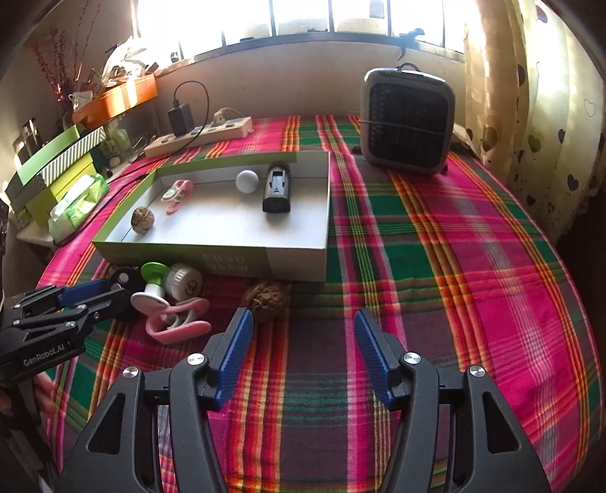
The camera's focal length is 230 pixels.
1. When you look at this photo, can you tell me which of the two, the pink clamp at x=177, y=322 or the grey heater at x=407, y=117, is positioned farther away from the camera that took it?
I think the grey heater.
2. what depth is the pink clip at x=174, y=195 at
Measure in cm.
Somewhere near 23.4 cm.
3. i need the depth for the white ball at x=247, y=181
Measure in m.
Close to 0.236 m.
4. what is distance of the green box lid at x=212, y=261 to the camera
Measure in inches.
6.4 in, roughly.
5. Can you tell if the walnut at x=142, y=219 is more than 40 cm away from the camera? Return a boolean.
False
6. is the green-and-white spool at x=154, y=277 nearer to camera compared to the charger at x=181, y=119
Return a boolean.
True
